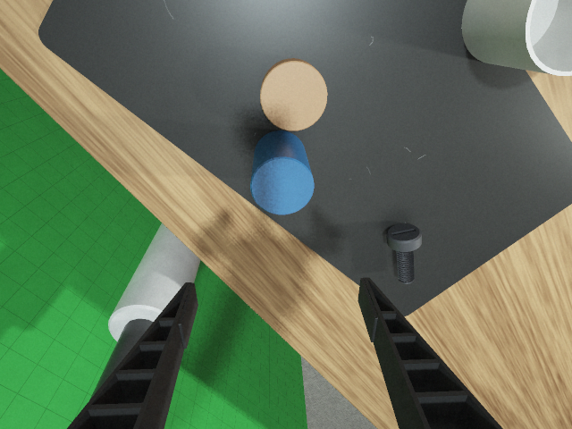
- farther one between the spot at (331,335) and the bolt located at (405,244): spot at (331,335)
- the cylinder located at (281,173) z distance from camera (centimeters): 27.1
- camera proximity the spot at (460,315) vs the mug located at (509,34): mug located at (509,34)
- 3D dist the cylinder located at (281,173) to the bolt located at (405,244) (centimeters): 17.5
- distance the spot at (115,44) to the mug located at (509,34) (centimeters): 31.3
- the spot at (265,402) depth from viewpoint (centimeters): 96.9
